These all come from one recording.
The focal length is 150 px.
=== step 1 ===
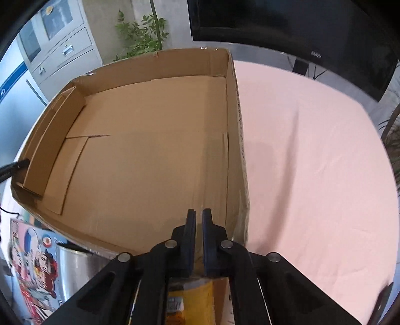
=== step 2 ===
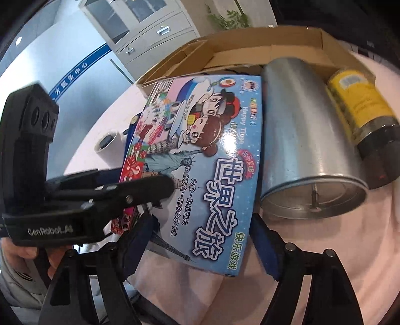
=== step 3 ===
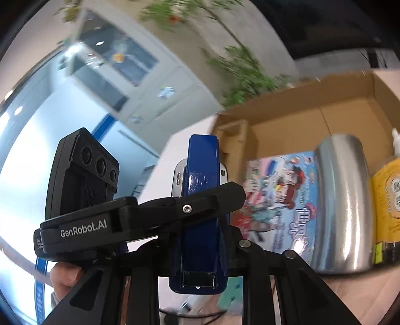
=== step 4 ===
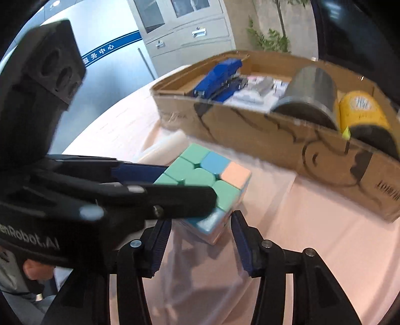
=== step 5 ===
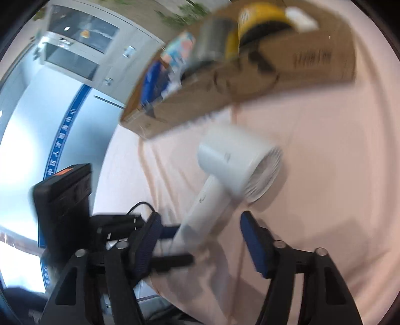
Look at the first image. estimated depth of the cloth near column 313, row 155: 217mm.
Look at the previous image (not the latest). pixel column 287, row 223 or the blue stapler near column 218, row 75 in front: Pixel column 287, row 223.
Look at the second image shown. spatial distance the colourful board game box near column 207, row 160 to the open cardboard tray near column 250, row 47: 458mm.
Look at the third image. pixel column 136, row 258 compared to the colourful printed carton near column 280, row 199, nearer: Pixel column 136, row 258.
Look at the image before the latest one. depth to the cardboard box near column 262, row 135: 132mm.
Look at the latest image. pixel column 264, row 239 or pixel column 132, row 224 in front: Pixel column 264, row 239.
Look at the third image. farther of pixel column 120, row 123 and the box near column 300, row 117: Pixel column 120, row 123.
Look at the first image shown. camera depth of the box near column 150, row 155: 202mm.
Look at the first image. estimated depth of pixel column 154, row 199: 176mm.
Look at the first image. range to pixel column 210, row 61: 236mm.
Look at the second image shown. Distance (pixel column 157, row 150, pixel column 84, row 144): 542mm.
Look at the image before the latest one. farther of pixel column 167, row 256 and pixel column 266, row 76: Pixel column 266, row 76.
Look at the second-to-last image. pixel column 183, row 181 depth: 90mm.
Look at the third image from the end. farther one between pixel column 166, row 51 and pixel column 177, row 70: Pixel column 177, row 70.
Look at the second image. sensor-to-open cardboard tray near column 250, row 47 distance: 338mm.
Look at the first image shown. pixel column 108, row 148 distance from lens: 216mm.
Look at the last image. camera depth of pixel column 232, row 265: 128mm.
